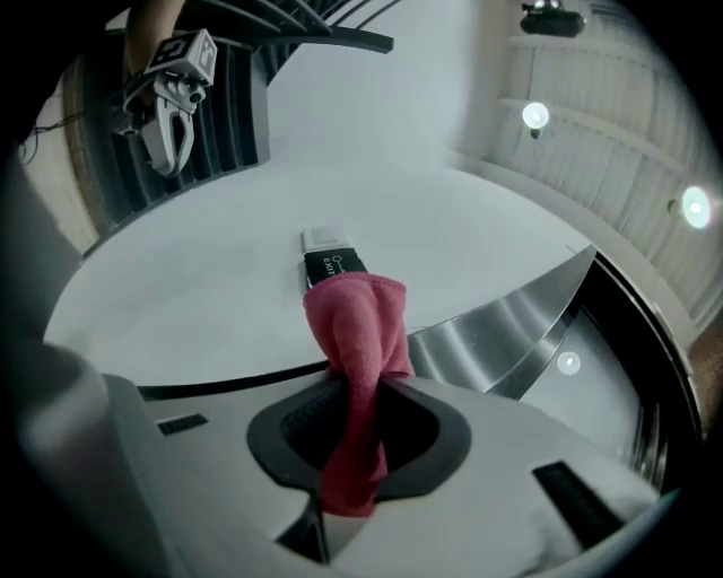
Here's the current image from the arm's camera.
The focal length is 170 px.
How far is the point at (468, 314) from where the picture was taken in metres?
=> 0.162m
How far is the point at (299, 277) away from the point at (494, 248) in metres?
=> 0.439m
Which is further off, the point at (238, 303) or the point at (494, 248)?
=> the point at (494, 248)
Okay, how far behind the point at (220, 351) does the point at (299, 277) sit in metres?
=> 0.097m
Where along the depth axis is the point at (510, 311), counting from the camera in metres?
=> 0.165m
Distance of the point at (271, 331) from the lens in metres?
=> 0.177m
